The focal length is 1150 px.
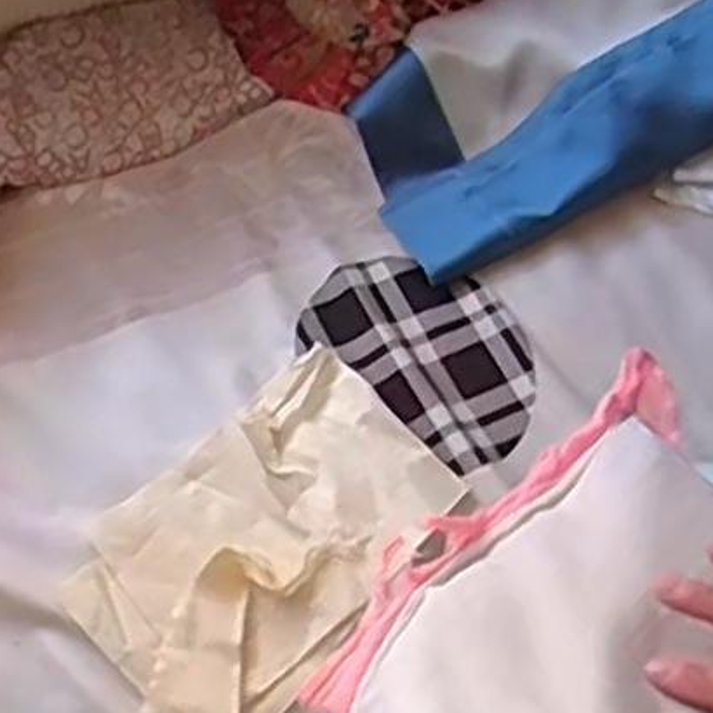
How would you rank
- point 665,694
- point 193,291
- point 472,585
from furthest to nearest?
point 193,291 → point 472,585 → point 665,694

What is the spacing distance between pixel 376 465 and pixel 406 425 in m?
0.037

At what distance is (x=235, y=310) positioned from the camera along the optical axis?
0.881 metres

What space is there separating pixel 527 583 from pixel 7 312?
0.516 meters

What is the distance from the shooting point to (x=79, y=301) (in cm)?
87.3

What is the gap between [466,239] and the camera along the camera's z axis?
0.917m

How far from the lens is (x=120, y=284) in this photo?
88.4cm

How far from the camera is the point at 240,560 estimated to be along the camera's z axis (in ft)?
2.507

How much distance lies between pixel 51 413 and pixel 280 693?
10.23 inches

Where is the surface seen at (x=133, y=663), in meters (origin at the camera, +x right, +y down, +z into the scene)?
(-0.143, 0.196, 0.741)

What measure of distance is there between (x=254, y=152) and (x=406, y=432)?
297 mm

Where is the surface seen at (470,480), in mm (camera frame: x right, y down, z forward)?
(80, 87, 816)

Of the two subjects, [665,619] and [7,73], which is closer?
[665,619]

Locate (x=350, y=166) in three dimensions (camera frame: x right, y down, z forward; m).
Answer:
(-0.005, -0.159, 0.954)

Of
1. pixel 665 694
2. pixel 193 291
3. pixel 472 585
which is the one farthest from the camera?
pixel 193 291

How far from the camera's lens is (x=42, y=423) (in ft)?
2.709

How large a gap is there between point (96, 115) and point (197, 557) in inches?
15.21

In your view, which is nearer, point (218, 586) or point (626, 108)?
point (218, 586)

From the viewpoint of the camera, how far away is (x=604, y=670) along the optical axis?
1.439 ft

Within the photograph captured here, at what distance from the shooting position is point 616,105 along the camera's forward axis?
931mm

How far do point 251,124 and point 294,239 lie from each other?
131 millimetres

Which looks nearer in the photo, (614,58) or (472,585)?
(472,585)

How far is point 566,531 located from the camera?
0.541 metres
